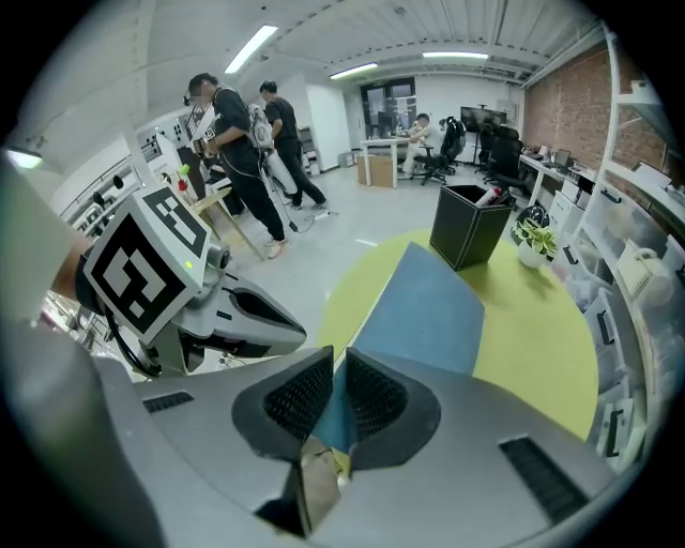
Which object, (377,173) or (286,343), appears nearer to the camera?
(286,343)

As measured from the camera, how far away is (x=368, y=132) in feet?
7.42

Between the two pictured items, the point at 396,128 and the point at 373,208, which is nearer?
the point at 373,208

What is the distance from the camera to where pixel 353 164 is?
4.43 m

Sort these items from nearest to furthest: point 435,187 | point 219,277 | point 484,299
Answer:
1. point 219,277
2. point 484,299
3. point 435,187

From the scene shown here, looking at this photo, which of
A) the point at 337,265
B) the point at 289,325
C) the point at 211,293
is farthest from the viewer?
the point at 337,265

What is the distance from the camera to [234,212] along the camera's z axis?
269.4 centimetres

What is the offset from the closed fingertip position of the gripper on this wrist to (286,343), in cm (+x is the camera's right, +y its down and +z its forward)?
(-4.8, 1.9, 3.9)

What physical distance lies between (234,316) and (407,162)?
11.042ft

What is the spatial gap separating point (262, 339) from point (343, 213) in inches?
80.66

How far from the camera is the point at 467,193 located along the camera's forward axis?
23.3cm

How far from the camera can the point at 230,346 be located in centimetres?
11.3

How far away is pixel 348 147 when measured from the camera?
438.5cm

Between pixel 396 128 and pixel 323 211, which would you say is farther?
pixel 396 128

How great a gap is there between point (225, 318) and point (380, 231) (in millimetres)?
1616

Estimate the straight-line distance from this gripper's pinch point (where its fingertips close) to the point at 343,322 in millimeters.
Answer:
116

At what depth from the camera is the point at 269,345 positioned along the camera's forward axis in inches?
5.14

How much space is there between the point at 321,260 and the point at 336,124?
470.6cm

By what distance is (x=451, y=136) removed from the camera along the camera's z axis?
5.922ft

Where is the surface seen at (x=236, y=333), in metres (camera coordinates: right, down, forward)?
(-0.081, 0.049, 0.106)

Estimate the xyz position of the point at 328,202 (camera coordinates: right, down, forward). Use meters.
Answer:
(-0.219, -1.019, 2.352)

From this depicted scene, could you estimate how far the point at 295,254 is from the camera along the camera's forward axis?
5.036 feet

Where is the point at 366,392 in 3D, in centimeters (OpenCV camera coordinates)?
(1.4, 7.0, 7.9)

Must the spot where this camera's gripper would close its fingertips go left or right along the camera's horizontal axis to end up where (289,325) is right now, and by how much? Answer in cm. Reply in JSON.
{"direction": "left", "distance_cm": 5.1}

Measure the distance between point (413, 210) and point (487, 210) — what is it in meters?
1.91

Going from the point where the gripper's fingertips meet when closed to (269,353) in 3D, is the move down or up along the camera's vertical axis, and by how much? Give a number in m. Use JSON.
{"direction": "down", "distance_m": 0.028}

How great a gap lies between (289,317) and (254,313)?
40 millimetres
